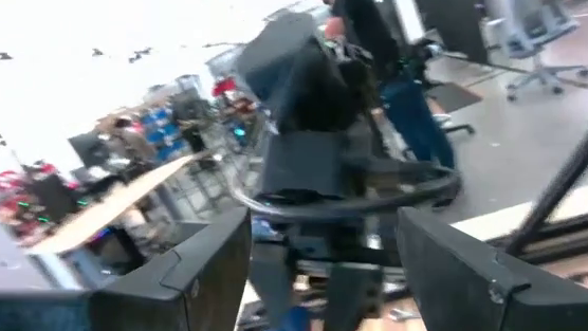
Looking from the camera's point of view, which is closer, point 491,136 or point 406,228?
point 406,228

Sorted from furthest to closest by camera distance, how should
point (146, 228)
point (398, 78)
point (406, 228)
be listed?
1. point (146, 228)
2. point (398, 78)
3. point (406, 228)

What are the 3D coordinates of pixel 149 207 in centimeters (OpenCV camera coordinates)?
(-168.1, 49.4, 400.3)

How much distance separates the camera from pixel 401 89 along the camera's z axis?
215.8cm

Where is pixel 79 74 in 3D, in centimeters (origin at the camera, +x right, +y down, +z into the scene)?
(-225.5, -95.8, 359.3)

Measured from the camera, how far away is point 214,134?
13.822 ft

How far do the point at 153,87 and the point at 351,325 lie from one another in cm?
419.5

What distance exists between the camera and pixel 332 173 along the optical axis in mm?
163

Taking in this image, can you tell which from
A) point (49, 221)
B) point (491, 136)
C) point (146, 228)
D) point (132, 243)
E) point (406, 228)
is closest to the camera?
point (406, 228)

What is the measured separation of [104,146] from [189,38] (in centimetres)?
155.0

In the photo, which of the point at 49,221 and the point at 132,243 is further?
the point at 132,243

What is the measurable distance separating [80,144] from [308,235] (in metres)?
4.184

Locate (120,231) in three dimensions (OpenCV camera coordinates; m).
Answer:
(-1.760, 0.664, 3.471)

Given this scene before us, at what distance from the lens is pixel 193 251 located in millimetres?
74

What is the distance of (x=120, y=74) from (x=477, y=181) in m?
3.652

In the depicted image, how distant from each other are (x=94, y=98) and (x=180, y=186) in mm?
1328

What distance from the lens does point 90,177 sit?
367.9 centimetres

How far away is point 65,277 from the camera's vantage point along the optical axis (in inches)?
84.36

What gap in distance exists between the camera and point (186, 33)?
3928 millimetres

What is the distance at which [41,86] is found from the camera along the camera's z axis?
346.9cm

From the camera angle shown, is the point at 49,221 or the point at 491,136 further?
the point at 49,221

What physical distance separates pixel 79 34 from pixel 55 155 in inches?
50.78

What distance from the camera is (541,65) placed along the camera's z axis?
3.091 meters
